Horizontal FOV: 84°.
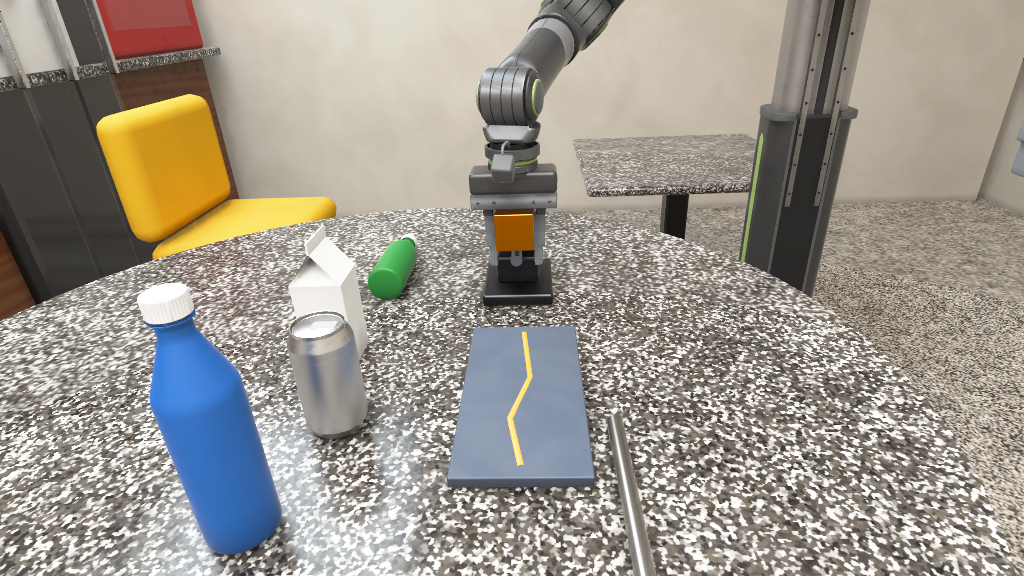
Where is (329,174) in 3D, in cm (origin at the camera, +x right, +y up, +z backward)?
(-107.9, 67.1, -336.1)

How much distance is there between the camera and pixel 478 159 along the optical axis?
129.62 inches

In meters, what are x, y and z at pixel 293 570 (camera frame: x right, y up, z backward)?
(-0.168, -0.217, -0.436)

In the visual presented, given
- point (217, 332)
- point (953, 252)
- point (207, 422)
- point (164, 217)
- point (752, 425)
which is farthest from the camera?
point (953, 252)

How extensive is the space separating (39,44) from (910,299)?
332.4 centimetres

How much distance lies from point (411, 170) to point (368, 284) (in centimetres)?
263.1

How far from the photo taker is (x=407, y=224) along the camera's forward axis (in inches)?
44.21

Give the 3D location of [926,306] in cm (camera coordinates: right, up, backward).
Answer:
(163.1, -7.3, -223.6)

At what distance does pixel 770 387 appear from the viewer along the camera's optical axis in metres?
0.61

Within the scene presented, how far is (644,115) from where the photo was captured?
3.15 metres

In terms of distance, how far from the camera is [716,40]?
2971 mm

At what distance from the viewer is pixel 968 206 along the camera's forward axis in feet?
10.55

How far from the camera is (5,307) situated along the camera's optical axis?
1.84 m

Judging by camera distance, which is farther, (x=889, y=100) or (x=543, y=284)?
(x=889, y=100)

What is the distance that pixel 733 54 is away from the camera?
9.837 ft

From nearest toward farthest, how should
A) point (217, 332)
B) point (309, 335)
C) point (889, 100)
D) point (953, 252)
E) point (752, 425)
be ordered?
point (309, 335), point (752, 425), point (217, 332), point (953, 252), point (889, 100)

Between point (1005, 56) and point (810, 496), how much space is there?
366.8 centimetres

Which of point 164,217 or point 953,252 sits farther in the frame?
point 953,252

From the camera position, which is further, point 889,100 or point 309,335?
point 889,100

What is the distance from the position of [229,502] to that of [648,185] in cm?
148.7

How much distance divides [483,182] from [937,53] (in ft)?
11.05

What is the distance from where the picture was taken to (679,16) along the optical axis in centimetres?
292.6

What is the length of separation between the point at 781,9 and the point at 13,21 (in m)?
3.21
